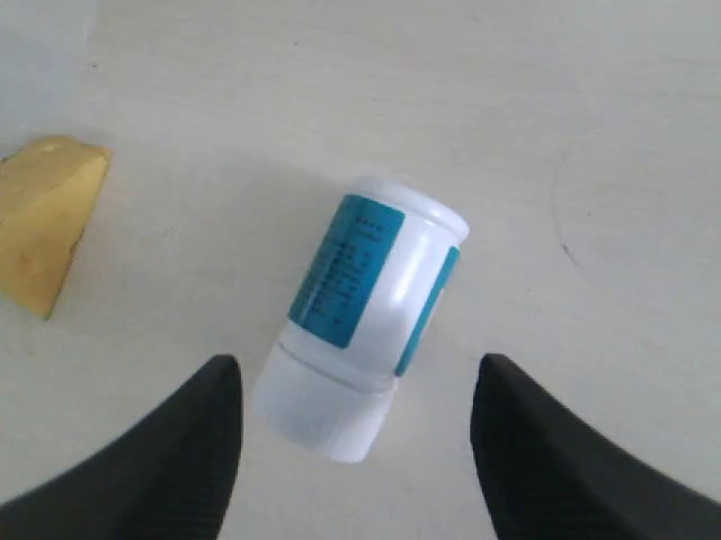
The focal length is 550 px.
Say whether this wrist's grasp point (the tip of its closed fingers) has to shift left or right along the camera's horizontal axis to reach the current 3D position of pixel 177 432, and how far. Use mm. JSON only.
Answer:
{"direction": "left", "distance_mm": 27}

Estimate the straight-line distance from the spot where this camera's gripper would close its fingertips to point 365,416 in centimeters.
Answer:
2.0

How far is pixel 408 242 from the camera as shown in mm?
137

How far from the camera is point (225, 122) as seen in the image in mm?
217

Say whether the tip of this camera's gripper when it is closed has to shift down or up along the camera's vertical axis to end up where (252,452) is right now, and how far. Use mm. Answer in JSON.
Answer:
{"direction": "down", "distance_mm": 35}

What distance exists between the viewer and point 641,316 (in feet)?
0.503

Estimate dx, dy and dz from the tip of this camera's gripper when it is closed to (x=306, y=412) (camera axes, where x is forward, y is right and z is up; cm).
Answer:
(1.4, -1.2, -0.8)

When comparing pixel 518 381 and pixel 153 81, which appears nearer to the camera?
pixel 518 381

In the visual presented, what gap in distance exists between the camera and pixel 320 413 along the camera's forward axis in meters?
0.134

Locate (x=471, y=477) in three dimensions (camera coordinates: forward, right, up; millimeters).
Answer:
(159, 32, -65)

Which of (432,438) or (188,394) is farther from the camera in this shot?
(432,438)

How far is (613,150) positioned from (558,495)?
12.3 cm

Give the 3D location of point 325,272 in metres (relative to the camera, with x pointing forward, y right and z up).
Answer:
(0.141, -0.009, -0.006)

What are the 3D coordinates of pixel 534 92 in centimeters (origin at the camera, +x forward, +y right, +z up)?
(17.8, 5.6, 5.0)

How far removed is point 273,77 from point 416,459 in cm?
14.6

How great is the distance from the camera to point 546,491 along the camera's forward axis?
2.97 inches

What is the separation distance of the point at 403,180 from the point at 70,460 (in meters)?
0.157

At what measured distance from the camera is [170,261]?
0.210 metres

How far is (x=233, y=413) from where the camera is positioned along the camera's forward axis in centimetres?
10.9

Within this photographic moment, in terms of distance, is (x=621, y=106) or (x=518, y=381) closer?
(x=518, y=381)

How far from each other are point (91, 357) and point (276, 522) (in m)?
0.095

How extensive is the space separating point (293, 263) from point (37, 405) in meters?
0.116

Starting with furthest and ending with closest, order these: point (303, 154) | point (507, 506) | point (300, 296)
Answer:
point (303, 154) > point (300, 296) > point (507, 506)

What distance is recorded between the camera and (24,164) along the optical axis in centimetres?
20.1

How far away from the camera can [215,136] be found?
0.217 m

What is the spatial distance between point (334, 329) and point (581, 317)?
7.3cm

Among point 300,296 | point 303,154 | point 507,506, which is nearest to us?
point 507,506
